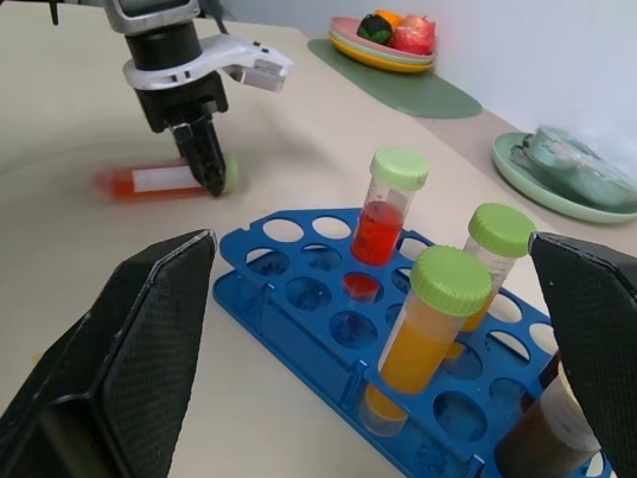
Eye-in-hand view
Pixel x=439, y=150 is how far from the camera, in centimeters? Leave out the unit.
58.7
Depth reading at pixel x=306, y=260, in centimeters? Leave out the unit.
31.0
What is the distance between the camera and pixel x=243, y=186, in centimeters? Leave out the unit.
42.6
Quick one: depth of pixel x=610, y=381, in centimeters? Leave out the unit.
7.3
